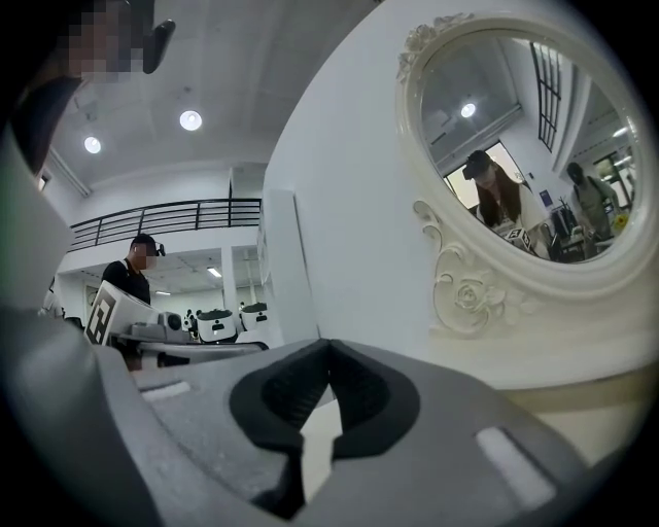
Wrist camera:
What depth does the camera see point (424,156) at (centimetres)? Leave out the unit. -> 28
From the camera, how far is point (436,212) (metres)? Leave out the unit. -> 0.28
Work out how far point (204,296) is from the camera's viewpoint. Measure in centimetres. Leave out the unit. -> 449
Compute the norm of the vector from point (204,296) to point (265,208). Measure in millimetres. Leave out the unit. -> 5432
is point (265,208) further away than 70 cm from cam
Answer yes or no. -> yes
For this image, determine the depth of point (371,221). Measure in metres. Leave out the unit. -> 0.52
